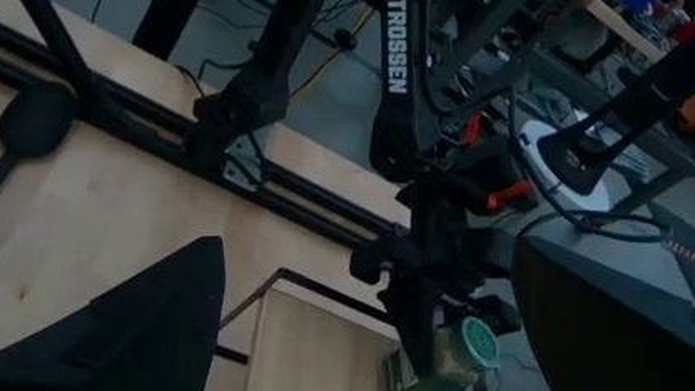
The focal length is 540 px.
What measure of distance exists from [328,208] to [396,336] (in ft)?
0.978

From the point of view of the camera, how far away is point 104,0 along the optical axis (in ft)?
6.595

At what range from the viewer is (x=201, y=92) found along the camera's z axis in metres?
0.815

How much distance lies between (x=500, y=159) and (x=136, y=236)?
1.333ft

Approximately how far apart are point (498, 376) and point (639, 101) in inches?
42.25

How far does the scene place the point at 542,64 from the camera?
2.386 metres

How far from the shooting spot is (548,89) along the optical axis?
2658mm

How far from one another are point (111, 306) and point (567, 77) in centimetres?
255.9

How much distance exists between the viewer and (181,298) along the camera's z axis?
0.081m

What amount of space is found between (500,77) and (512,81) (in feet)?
0.197

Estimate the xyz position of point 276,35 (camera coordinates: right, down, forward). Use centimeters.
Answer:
(-7.9, -17.8, 59.5)

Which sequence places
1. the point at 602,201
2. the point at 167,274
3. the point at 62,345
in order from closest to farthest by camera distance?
the point at 62,345 → the point at 167,274 → the point at 602,201

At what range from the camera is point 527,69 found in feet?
7.990

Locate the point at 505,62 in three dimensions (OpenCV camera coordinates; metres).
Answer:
(0.751, -0.636, 2.607)

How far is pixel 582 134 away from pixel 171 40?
4.319 ft

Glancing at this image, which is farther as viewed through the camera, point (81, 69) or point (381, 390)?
point (81, 69)

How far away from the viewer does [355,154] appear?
2.315m

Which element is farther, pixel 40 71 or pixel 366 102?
pixel 366 102

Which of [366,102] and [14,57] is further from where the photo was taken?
[366,102]

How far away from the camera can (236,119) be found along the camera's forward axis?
0.661 m

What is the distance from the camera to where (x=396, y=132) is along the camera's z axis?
0.537m

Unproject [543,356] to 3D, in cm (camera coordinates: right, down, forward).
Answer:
(3.4, 2.8, 9.7)

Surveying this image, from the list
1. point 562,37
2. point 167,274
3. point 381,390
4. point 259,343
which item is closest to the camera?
point 167,274
